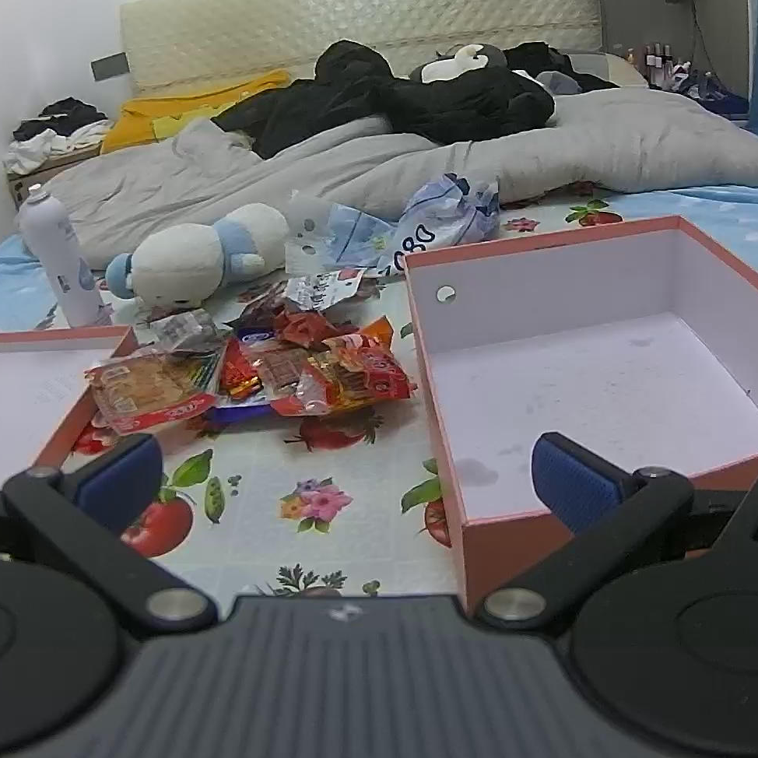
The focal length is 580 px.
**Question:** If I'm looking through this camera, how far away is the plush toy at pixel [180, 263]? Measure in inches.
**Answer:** Roughly 28.2 in.

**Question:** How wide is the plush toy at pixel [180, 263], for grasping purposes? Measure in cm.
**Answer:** That'd be about 9.9 cm.

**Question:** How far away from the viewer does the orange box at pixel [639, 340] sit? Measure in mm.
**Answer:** Roughly 547 mm from the viewpoint.

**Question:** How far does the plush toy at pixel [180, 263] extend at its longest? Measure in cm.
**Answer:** Around 25.8 cm long.

